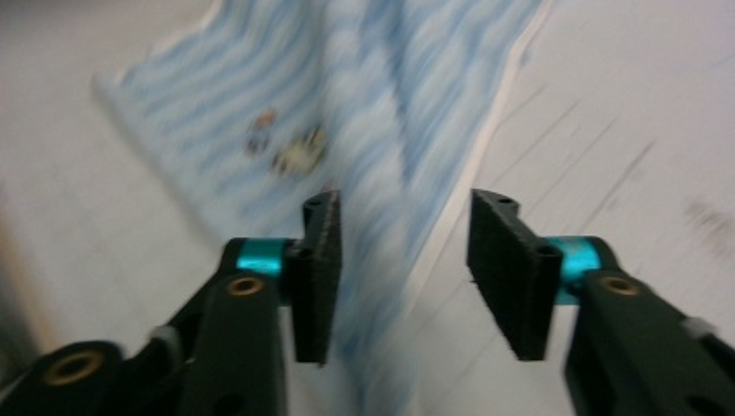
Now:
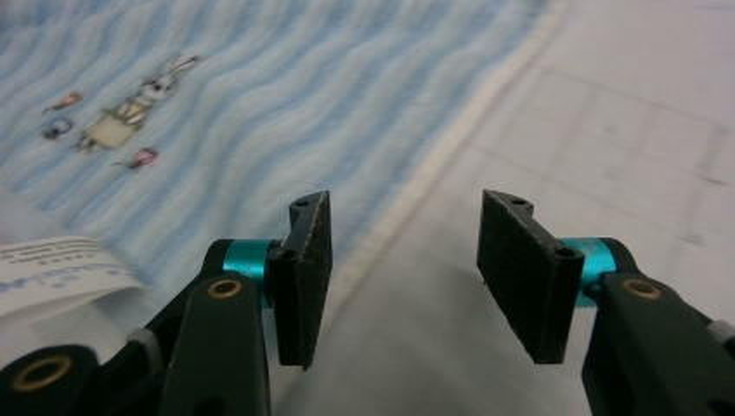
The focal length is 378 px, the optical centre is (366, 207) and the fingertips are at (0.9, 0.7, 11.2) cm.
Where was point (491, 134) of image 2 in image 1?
[492, 142]
